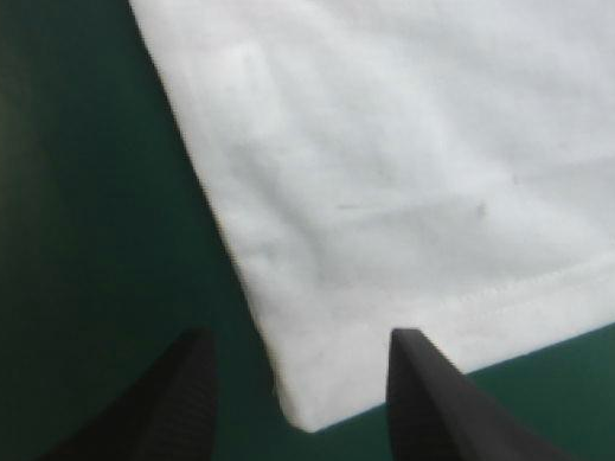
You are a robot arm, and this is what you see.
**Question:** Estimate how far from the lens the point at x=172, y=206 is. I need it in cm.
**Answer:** 14.6 cm

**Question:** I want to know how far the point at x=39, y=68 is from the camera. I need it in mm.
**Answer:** 127 mm

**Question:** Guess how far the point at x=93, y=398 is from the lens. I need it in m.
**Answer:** 0.165 m

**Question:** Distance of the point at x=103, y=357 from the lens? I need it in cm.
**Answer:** 15.9 cm

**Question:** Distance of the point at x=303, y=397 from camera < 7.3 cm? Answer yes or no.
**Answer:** No

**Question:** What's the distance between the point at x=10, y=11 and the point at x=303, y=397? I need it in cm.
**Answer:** 12.6 cm

